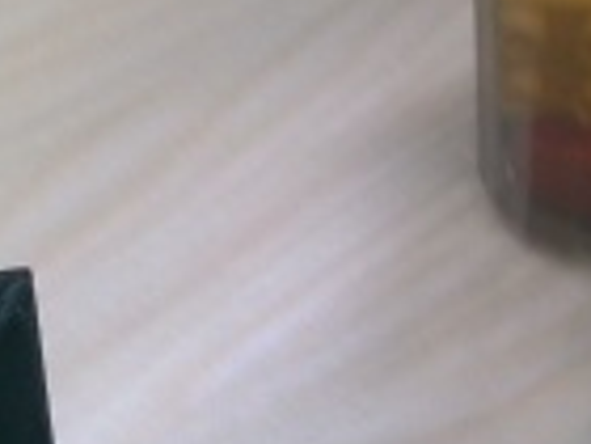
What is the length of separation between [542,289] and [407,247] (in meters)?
0.032

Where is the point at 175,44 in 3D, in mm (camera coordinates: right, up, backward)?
(-32, 49, -260)

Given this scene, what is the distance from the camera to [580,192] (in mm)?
183

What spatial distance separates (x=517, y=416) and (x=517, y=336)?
0.019m

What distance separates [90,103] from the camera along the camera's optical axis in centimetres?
24.9

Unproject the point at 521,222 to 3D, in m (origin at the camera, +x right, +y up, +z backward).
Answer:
(0.051, 0.000, -0.203)

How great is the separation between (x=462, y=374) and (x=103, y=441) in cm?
7.6

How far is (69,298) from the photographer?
0.698ft

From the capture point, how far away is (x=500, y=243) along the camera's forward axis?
0.209 m

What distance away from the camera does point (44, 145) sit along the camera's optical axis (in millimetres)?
241

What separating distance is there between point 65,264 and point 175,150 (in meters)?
0.040

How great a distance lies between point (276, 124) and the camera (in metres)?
0.237

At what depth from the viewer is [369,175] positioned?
225 mm

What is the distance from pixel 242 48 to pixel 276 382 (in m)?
0.102

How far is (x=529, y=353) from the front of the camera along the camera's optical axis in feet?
0.630

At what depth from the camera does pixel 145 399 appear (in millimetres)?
195

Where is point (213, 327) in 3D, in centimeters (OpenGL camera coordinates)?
(-1.8, -2.3, -20.4)
